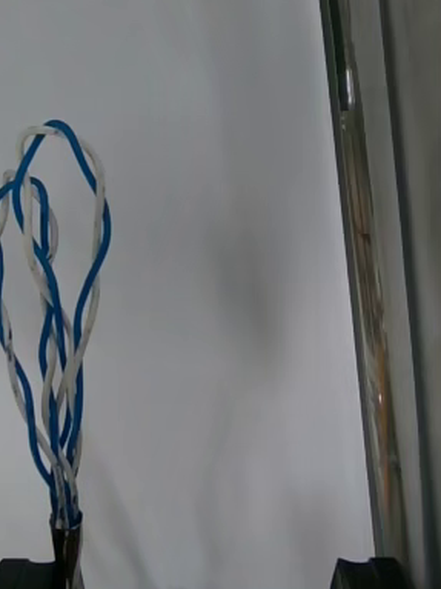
(1) The point at [332, 320]: more than 0.3 m from the lens or not?
[A] No
[B] Yes
Solution: A
(2) Camera distance of the point at [360, 6]?
[A] 0.233 m
[B] 1.083 m
[C] 0.502 m
[D] 0.108 m
Solution: D
(3) Can you tell how far the point at [392, 183] is from the camera?
[A] 0.026 m
[B] 0.054 m
[C] 0.114 m
[D] 0.237 m
Solution: C
(4) Say whether the point at [223, 122] is located less than 0.2 m from the camera that shot this.
[A] No
[B] Yes
Solution: B
